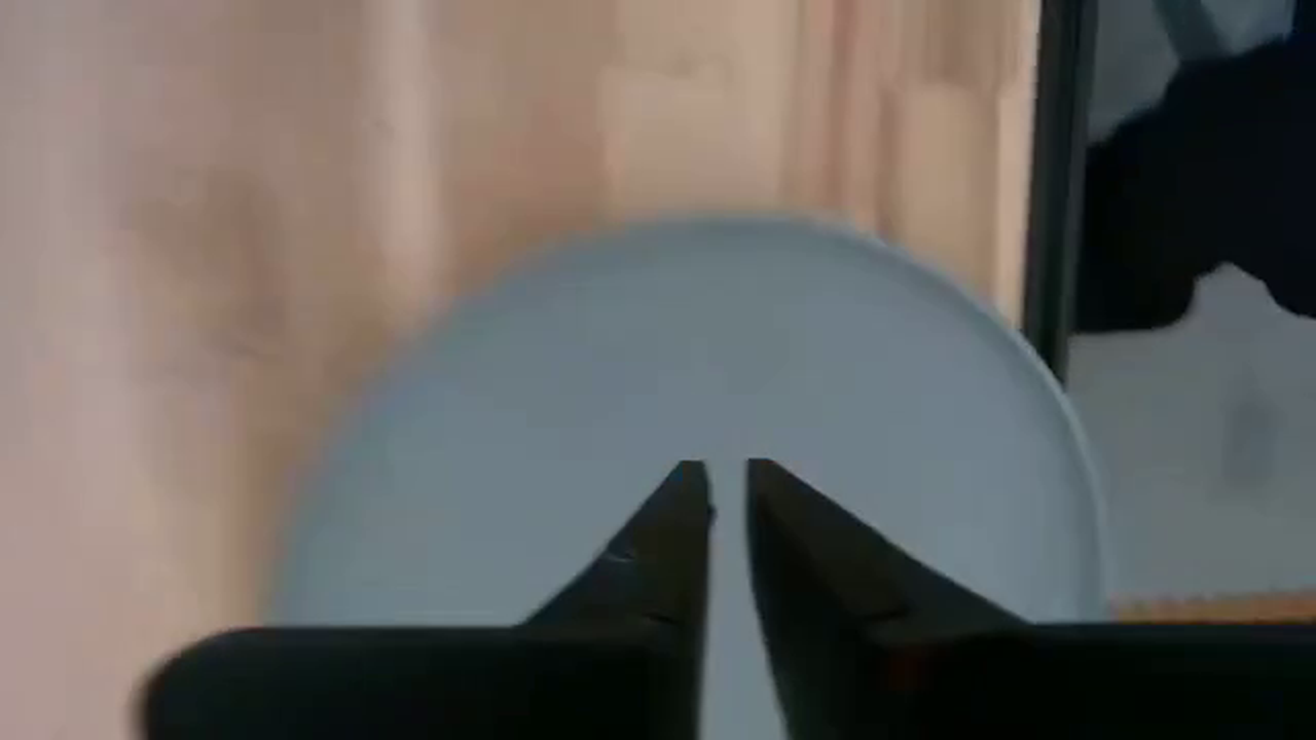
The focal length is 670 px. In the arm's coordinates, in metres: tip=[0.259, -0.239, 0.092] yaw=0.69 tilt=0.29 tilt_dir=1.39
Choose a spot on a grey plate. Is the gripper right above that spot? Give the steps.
Grey plate: pixel (700, 352)
Where the gripper would land: (627, 391)
Error right in the picture ≈ 0.022 m
Error up in the picture ≈ 0.011 m
Picture right, in the arm's axes = (cos(yaw), sin(yaw)) = (cos(0.69), sin(0.69)) = (0.771, 0.637)
Picture up, in the arm's axes = (-sin(yaw), cos(yaw)) = (-0.637, 0.771)
Move = error right * picture right + error up * picture up = 0.022 * (0.771, 0.637) + 0.011 * (-0.637, 0.771) = (0.010, 0.022) m
Goal = tip + move = (0.259, -0.239) + (0.010, 0.022) = (0.269, -0.217) m
Length of the move = sqrt(0.010^2 + 0.022^2) = 0.024 m
Lined up (within 0.02 m)? 0.024 >= 0.02, so no
